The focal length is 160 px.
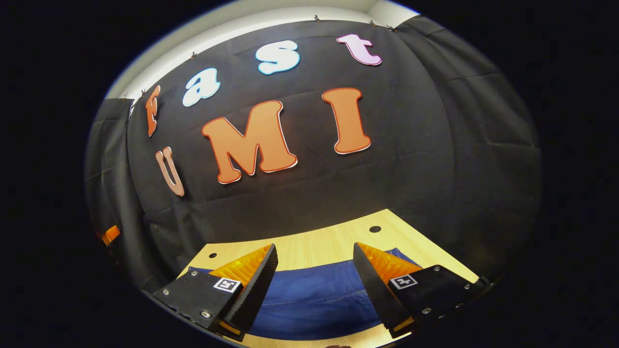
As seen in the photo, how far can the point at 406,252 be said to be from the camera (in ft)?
1.290

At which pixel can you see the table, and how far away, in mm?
[329, 241], 615 mm

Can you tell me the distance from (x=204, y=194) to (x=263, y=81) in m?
0.694

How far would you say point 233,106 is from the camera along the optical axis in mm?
571

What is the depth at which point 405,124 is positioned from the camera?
624mm

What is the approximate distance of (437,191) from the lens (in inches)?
26.80

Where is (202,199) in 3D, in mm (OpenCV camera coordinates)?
(-581, 135, 686)

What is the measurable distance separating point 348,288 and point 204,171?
812 mm

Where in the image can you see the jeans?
(314, 299)

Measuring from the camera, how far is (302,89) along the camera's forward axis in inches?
22.38

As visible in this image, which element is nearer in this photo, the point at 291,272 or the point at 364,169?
the point at 291,272

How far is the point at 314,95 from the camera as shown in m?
0.578

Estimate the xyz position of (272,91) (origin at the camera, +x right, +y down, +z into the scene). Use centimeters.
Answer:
(-16.6, -42.9, 56.5)

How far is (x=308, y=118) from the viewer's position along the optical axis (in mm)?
602

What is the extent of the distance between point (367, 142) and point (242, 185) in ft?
2.002

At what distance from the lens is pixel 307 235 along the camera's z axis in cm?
71.6

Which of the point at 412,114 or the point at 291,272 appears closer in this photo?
the point at 291,272

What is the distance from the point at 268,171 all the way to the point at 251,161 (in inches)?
3.54
